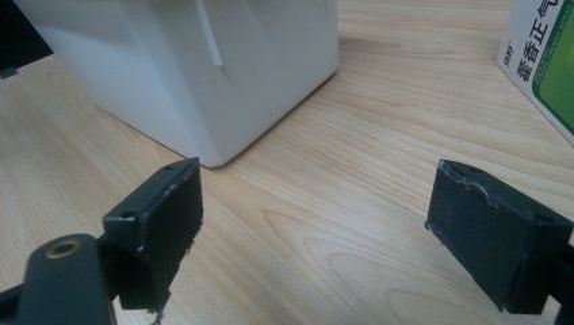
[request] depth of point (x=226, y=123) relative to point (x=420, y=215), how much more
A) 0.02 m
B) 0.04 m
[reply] B) 0.04 m
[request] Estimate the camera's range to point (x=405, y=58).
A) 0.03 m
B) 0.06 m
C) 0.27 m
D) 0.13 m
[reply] C) 0.27 m
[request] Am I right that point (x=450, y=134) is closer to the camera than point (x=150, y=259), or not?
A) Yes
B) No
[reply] B) No
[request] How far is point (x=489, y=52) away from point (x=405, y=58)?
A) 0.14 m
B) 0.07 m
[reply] B) 0.07 m
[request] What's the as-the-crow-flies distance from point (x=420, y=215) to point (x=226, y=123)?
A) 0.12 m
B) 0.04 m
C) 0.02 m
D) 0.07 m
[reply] A) 0.12 m
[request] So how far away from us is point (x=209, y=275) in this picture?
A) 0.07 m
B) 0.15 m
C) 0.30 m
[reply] B) 0.15 m
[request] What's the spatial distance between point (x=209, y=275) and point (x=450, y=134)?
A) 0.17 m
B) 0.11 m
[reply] A) 0.17 m
